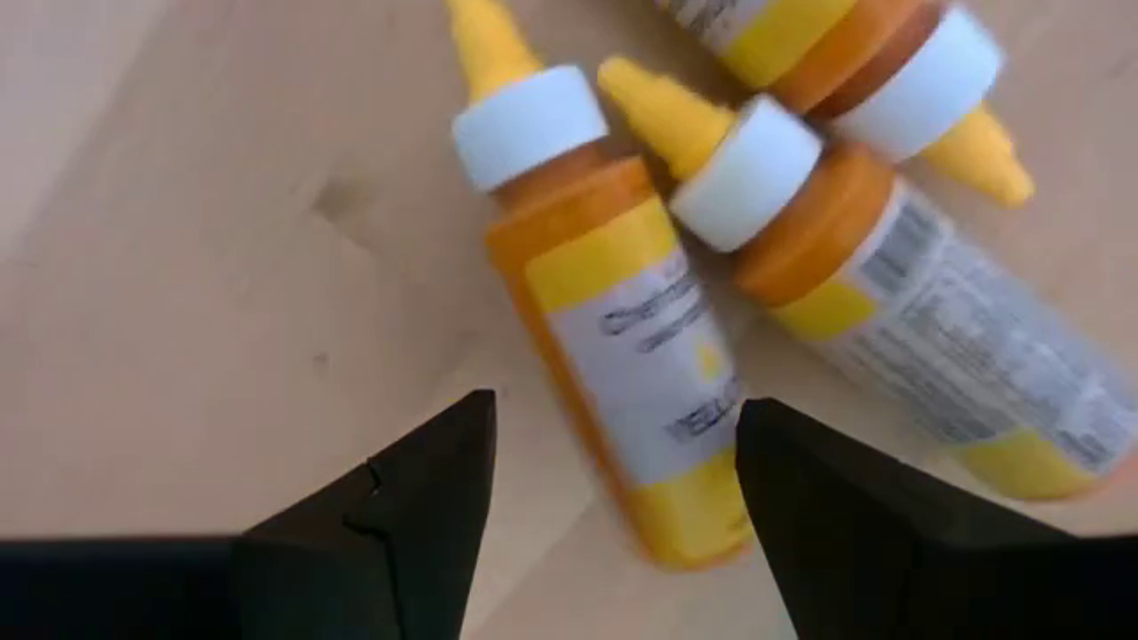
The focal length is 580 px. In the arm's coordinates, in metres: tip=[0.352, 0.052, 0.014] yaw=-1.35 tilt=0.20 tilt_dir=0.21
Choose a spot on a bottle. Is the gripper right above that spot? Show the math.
Bottle: at (863, 269)
Going straight down, the gripper lands at: (614, 386)
Error right in the image ≈ 0.038 m
Error up in the image ≈ 0.028 m
Image right, in the arm's axes = (cos(yaw), sin(yaw)) = (cos(-1.35), sin(-1.35)) = (0.219, -0.976)
Image up, in the arm's axes = (-sin(yaw), cos(yaw)) = (0.976, 0.219)
Move = error right * image right + error up * image up = 0.038 * (0.219, -0.976) + 0.028 * (0.976, 0.219) = (0.036, -0.031) m
New position = tip + move = (0.352, 0.052) + (0.036, -0.031) = (0.388, 0.021) m
Length of the move = sqrt(0.036^2 + (-0.031)^2) = 0.048 m
Lined up (within 0.02 m)? 0.048 >= 0.02, so no
